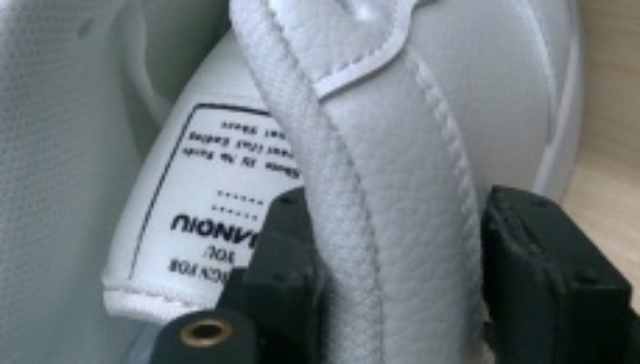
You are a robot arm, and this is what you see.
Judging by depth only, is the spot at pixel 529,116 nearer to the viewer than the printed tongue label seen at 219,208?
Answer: No
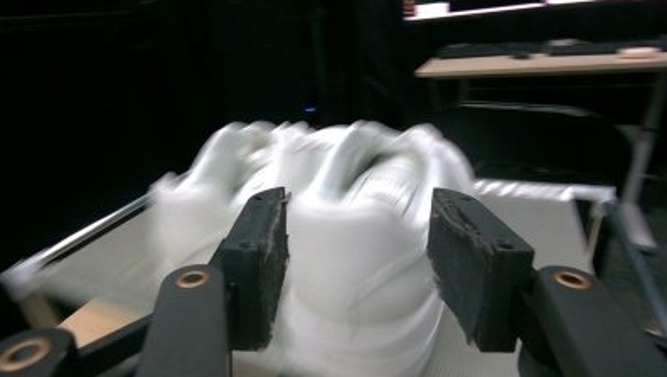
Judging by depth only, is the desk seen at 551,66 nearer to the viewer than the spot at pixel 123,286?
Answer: No
